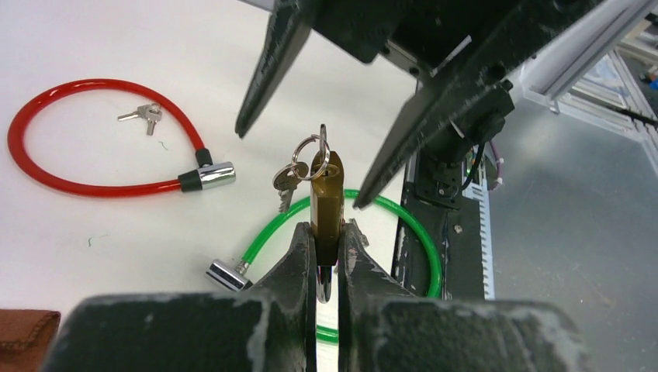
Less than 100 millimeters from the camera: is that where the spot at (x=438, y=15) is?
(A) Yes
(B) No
(B) No
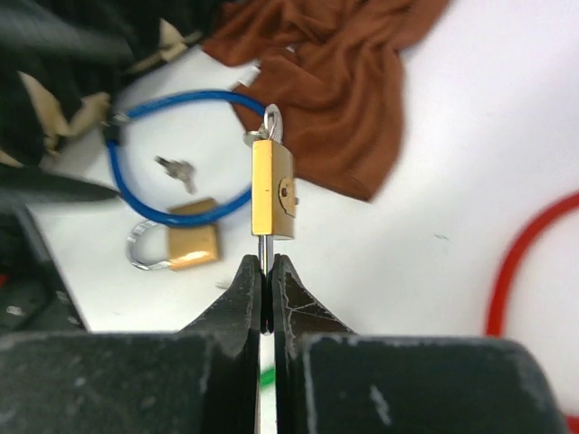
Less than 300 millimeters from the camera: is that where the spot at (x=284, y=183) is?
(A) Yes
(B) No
(A) Yes
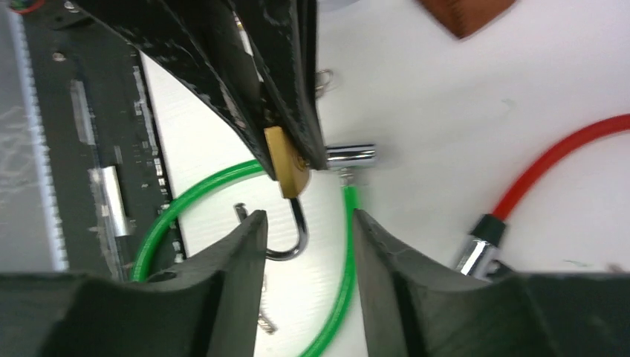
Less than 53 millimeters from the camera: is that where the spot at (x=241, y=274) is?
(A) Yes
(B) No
(B) No
